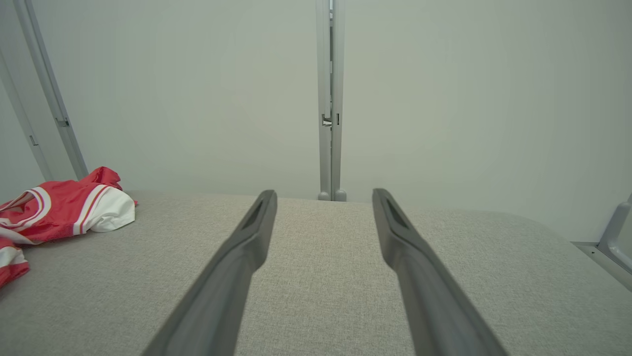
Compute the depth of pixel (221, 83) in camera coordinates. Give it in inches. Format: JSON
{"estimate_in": 28.5}
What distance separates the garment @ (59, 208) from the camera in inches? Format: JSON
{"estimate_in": 14.7}
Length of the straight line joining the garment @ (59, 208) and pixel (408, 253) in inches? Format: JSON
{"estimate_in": 21.2}
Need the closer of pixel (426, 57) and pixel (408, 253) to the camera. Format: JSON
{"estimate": "pixel (408, 253)"}
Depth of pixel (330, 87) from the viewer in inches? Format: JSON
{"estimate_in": 27.3}
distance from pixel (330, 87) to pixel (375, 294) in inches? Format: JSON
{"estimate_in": 22.7}
